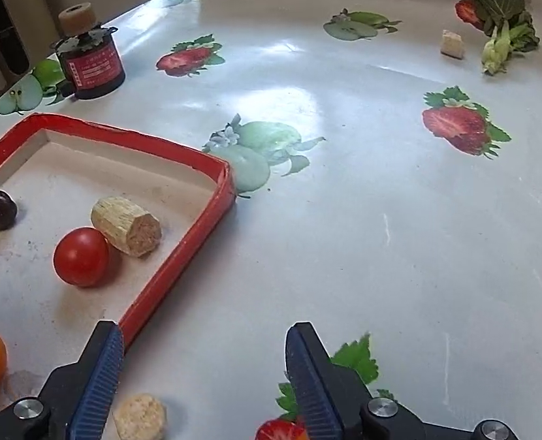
How far is the desk at pixel [419, 203] from the surface at [353, 230]? Measure in inches. Round it.
2

How far is the surface at [19, 100] from the tray at pixel [191, 247]? Measure in inches. Round it.
12

How far is the surface at [247, 275] from the surface at [428, 30]? Measure in inches. Round it.
14

How far is the surface at [326, 26] from the surface at [255, 147]? Measure in inches. Round it.
9

